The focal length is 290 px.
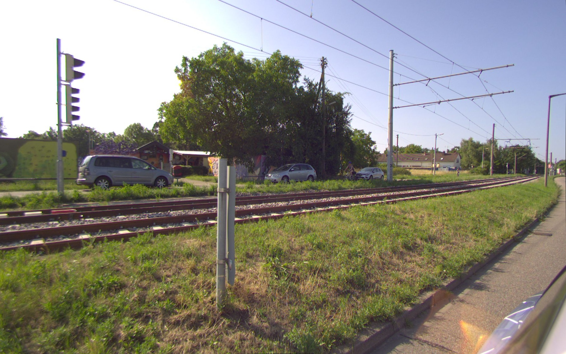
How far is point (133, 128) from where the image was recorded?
59833mm

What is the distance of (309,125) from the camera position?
28396mm

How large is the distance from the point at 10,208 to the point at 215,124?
1979cm

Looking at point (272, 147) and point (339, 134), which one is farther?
point (339, 134)

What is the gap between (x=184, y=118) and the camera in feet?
87.5

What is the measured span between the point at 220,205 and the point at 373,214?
5.03 metres

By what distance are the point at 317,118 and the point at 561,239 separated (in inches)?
872

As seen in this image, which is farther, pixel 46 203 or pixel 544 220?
pixel 544 220

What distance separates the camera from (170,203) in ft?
31.8

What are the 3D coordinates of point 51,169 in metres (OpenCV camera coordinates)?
(-15.88, -0.25, 20.38)

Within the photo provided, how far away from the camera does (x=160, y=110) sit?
29547 millimetres

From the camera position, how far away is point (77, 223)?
6174 mm

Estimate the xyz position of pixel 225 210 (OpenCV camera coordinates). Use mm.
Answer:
(-1360, 912, 7486)

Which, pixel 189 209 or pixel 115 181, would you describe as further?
pixel 115 181

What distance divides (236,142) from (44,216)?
21382mm

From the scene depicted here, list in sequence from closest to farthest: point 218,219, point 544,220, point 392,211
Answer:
point 392,211 → point 218,219 → point 544,220

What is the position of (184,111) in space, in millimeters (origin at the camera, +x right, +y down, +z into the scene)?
(-8377, -5271, 25965)

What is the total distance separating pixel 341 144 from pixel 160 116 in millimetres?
18764

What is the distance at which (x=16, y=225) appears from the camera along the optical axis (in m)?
5.97

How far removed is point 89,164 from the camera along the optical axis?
13166 mm

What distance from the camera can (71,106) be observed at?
29.5ft

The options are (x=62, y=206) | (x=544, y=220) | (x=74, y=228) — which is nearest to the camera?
(x=74, y=228)

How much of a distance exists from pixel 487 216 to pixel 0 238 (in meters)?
10.8
